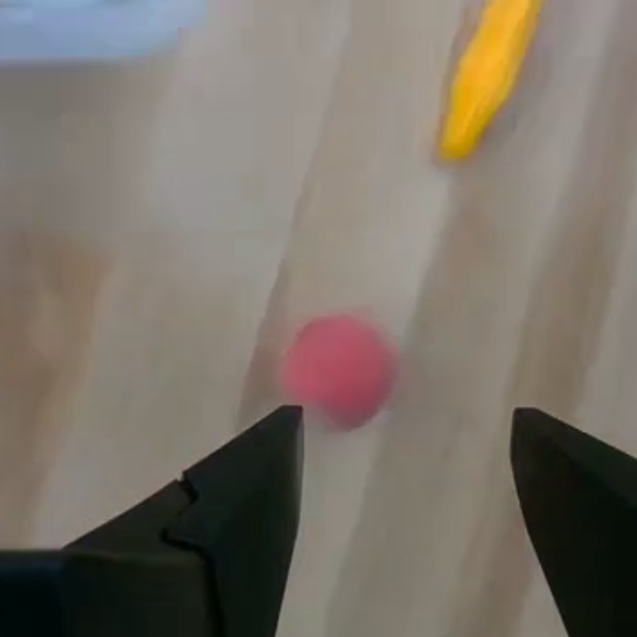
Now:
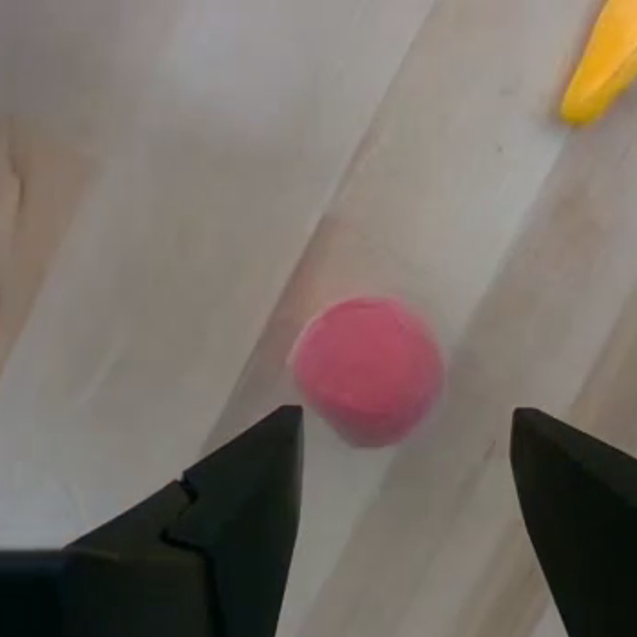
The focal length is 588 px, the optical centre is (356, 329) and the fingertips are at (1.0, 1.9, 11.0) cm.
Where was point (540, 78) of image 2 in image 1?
[421, 133]
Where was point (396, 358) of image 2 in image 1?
[355, 352]
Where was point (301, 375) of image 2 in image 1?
[287, 383]
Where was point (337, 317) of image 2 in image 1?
[308, 334]
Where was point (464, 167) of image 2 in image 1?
[378, 208]
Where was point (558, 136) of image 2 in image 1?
[445, 173]
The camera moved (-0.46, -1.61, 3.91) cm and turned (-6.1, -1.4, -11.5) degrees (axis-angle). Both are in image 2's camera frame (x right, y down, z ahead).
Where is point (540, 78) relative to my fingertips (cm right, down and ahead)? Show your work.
Same point in image 1: (421, 133)
Lens distortion: small
With the camera's turn undone = (421, 133) rotated by (6.1, 1.4, 11.5) degrees = (485, 80)
Shift in x = 485 - 540 = -55 px
Pixels from centre = 485 - 356 = 129 px
Depth = (focal length * move right - pixels from centre * move ahead) / shift = (588 * (-0.46) - 129 * 3.91) / (-55) = (-270.48 - 504.39) / (-55) = -774.87 / (-55) = 14.1 cm
Right of the camera = (x - centre x) * depth / focal length = (540 - 356) * 14.1 / 588 = 4.4 cm
Down from the camera = (y - centre y) * depth / focal length = (78 - 329) * 14.1 / 588 = -6.0 cm
Offset = (right, down, depth) - fingertips = (4.4, -6.0, 14.1) - (1.0, 1.9, 11.0) = (3.4, -7.9, 3.1) cm
Is that point where the fingertips would close? no
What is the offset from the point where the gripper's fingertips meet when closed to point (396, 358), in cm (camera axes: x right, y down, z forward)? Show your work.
Same point in image 1: (355, 352)
Lens distortion: small
With the camera's turn undone = (355, 352) rotated by (6.1, 1.4, 11.5) degrees = (371, 291)
Shift in y = 291 - 358 = -67 px
Pixels from centre = 291 - 329 = -38 px
Depth = (focal length * move down - pixels from centre * move ahead) / shift = (588 * (-1.61) - (-38) * 3.91) / (-67) = (-946.68 - (-148.58)) / (-67) = -798.1 / (-67) = 11.9 cm
Right of the camera = (x - centre x) * depth / focal length = (396 - 356) * 11.9 / 588 = 0.8 cm
Down from the camera = (y - centre y) * depth / focal length = (358 - 329) * 11.9 / 588 = 0.6 cm
Offset = (right, down, depth) - fingertips = (0.8, 0.6, 11.9) - (1.0, 1.9, 11.0) = (-0.2, -1.3, 0.9) cm
Is that point where the fingertips would close? maybe
